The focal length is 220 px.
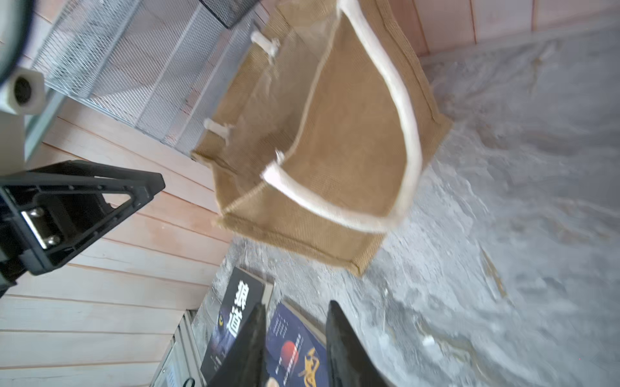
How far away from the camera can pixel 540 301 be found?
19.8cm

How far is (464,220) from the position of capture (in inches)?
10.21

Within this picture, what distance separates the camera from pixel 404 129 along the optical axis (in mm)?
196

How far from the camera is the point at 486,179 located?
0.260m

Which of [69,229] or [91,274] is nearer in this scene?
[69,229]

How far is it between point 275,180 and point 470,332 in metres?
0.247

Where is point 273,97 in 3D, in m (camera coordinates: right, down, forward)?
(-0.040, -0.138, 0.345)

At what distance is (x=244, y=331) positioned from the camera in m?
0.075

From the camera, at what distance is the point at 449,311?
0.781 feet

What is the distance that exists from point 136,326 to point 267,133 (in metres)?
0.597

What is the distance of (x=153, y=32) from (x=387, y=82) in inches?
19.36

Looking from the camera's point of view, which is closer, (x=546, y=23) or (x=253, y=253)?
(x=546, y=23)

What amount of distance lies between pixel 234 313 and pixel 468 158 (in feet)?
1.621

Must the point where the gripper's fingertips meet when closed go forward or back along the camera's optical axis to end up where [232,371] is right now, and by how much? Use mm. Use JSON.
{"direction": "back", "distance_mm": 35}

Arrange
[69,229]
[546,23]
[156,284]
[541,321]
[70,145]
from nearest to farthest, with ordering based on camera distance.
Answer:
[69,229]
[541,321]
[546,23]
[70,145]
[156,284]

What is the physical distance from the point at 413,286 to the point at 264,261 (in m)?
0.312

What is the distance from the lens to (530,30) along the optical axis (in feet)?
0.949

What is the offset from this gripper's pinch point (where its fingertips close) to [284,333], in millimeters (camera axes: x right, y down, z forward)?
(-22, 170, 266)

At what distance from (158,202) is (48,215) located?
415 millimetres

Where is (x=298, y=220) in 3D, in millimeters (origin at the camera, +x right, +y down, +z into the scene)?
(0, 29, 224)

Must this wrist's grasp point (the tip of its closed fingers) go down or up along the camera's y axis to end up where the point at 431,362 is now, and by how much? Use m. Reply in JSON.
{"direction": "down", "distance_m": 0.121}

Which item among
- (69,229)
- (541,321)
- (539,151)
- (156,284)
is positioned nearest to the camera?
(69,229)

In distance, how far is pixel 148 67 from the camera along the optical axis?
446mm

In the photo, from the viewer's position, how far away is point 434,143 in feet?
1.031

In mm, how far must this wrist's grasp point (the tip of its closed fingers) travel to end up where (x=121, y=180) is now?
164

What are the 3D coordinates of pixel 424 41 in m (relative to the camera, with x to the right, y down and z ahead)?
(0.228, -0.252, 0.391)

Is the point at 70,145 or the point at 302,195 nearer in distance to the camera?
the point at 302,195
